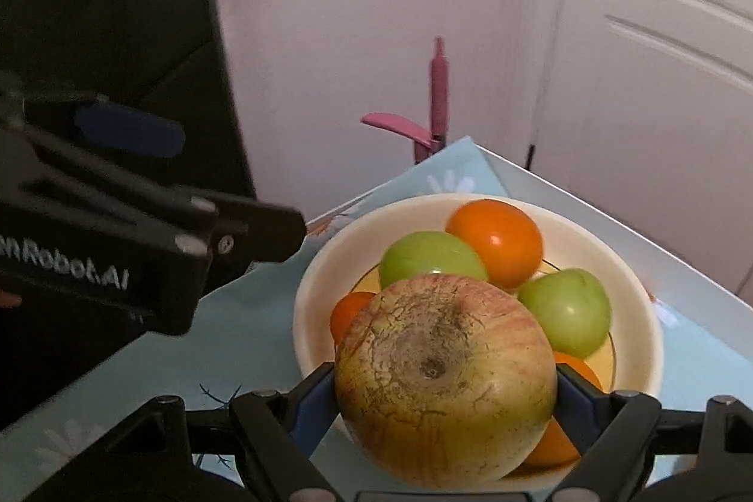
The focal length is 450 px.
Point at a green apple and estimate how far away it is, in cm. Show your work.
Position in the image: (568, 302)
Endpoints: (548, 274), (599, 348)
Apparent span = √((599 − 548)² + (348 − 274)²) = 90 px
True span ≈ 4.7 cm
Depth = focal length × true span ÷ apparent span = 450 × 4.7 ÷ 90 = 23.5 cm
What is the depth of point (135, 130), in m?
0.157
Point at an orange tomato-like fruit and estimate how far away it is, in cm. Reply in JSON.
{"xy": [501, 231], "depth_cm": 25.2}
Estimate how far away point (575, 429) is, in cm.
10.5
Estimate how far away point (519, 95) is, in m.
1.248
